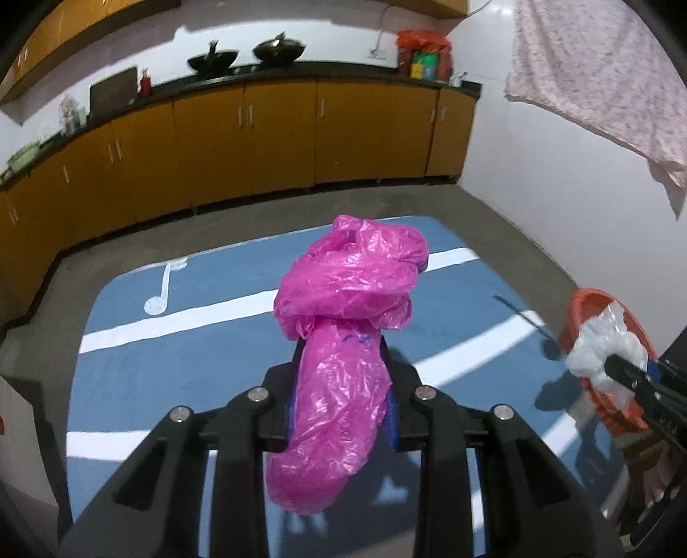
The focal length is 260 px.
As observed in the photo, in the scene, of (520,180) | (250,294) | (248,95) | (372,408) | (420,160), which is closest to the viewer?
(372,408)

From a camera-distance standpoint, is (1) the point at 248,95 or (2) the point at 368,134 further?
(2) the point at 368,134

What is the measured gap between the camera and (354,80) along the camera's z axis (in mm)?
1114

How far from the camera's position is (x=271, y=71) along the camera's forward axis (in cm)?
95.1

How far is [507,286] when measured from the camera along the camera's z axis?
29.1 centimetres

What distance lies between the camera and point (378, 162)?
152.2cm

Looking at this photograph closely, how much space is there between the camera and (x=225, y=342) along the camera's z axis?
22.3 centimetres

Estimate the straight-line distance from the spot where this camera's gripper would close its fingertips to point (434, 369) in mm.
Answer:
125

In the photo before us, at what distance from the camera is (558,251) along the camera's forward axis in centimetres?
115.8

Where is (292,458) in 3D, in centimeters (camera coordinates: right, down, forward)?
(-1.4, 5.2, 6.3)

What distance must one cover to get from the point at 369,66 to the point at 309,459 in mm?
2171

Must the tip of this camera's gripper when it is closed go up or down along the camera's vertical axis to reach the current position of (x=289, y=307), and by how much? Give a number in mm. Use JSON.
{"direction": "up", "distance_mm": 25}

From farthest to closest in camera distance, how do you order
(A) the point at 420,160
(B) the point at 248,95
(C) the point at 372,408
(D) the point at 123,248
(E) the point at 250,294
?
1. (A) the point at 420,160
2. (D) the point at 123,248
3. (B) the point at 248,95
4. (E) the point at 250,294
5. (C) the point at 372,408

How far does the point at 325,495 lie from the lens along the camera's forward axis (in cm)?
6.3

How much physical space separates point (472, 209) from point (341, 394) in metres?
1.79

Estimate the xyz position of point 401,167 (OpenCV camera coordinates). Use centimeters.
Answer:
(39.2, -74.9, 159.7)

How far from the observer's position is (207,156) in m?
1.13

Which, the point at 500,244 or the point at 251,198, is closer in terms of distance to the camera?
the point at 500,244

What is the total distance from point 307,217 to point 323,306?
131.6 centimetres

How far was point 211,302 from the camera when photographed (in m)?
0.26

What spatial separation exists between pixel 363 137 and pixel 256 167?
0.64 m

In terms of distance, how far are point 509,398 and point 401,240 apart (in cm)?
19.2

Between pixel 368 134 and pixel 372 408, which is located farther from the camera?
pixel 368 134

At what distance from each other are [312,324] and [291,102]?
1389 mm

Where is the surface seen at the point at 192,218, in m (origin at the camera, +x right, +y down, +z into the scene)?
(-0.878, -0.365, 1.332)

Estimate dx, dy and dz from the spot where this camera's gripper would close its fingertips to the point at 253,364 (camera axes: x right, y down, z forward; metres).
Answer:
(-0.076, 0.037, 0.080)

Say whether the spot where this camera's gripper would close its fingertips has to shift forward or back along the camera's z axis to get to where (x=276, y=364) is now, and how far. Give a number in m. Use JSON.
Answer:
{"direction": "forward", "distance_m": 0.084}
